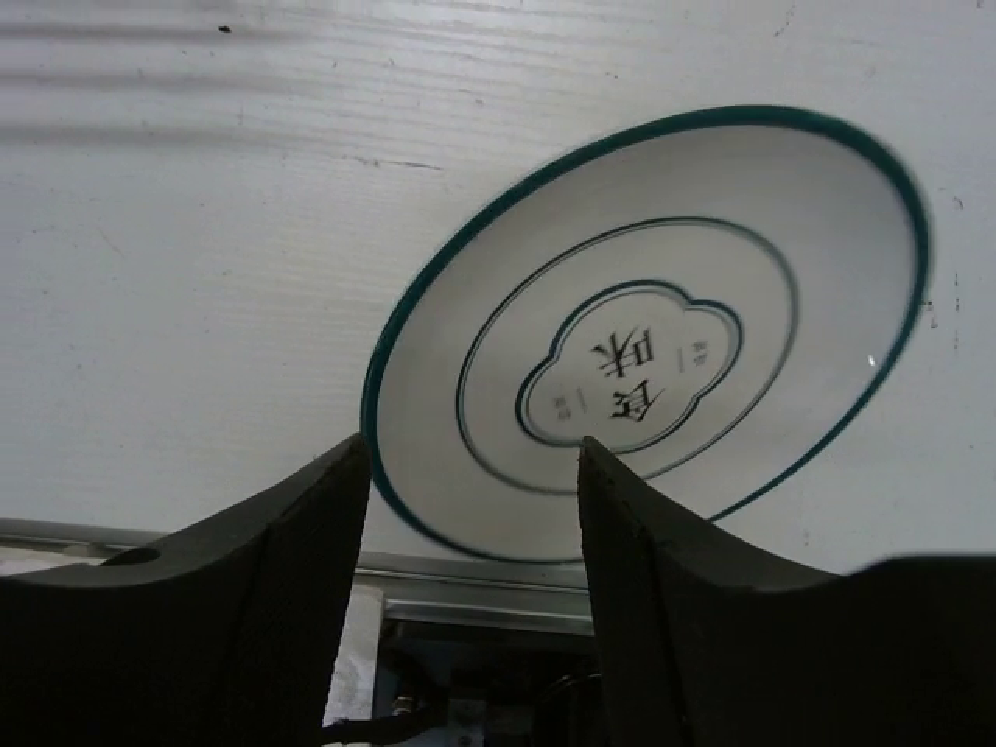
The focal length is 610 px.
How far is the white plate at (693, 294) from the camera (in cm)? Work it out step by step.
Actual span ~ 22.1 cm
Edge pixels: (361, 415), (928, 248)
Apparent span = sqrt((928 - 361)**2 + (415 - 248)**2) = 591 px
Distance = focal length * actual span / apparent span = 610 * 22.1 / 591 = 22.8 cm
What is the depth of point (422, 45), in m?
0.200
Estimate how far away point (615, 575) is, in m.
0.101
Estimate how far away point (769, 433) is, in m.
0.243
